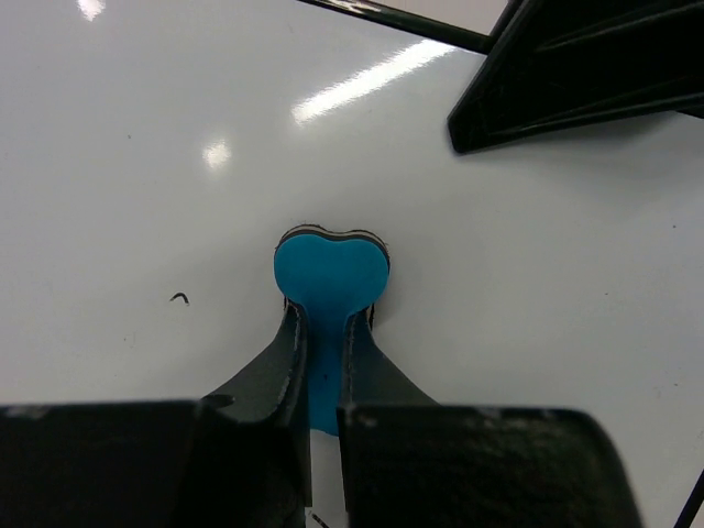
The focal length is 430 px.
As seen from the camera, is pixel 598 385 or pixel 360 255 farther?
pixel 598 385

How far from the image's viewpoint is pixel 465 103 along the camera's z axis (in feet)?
0.458

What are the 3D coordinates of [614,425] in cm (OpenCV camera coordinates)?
(11.4, 6.7, 18.4)

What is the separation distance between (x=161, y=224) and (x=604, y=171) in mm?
168

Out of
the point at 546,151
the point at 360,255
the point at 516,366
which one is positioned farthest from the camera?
the point at 516,366

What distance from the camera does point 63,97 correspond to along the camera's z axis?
0.154 metres

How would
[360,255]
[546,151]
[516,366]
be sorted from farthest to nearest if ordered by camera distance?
1. [516,366]
2. [546,151]
3. [360,255]

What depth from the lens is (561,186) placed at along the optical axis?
16.2 centimetres

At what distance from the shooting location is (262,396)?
85mm

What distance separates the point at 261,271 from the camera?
167mm

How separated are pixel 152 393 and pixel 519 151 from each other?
0.171 metres

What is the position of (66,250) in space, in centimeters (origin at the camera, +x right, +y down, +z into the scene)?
(-10.8, -0.7, 16.3)

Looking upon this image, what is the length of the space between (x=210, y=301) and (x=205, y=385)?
0.035m

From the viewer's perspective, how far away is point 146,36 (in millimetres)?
151

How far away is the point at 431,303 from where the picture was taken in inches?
6.71

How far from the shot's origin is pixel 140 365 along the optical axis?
0.172 metres

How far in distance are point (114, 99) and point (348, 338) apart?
0.398 feet

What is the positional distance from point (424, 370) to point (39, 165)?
166 millimetres

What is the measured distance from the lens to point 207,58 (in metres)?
0.153

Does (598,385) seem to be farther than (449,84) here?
Yes

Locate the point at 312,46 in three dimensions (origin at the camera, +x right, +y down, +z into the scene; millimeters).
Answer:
(-13, -78, 151)

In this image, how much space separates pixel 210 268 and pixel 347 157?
0.067 metres
